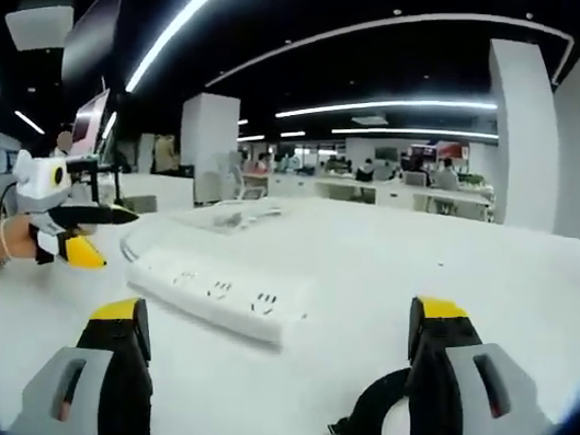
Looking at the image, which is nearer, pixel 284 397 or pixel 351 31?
pixel 284 397

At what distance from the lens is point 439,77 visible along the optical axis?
108.59 inches

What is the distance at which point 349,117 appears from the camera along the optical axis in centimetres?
475.4

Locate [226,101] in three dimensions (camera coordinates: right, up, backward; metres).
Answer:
(-1.328, 2.439, -4.306)

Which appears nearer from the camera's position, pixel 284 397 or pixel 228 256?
pixel 284 397

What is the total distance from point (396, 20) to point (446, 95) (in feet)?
7.421

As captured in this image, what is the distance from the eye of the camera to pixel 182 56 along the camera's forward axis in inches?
113.21

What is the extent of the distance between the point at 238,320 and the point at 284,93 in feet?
16.942

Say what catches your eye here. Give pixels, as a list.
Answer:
- black coiled cable (368, 430)

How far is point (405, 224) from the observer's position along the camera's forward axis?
629 millimetres

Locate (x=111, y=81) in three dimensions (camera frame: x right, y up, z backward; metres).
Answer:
(-3.580, 2.674, -2.988)

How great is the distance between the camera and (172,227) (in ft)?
1.630

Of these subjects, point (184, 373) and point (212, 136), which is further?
point (212, 136)

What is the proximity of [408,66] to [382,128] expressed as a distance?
1969mm

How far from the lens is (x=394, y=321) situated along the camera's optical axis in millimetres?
195

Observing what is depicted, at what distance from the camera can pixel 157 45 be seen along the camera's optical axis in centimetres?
211.3

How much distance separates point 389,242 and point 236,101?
492.9cm

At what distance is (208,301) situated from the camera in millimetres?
191
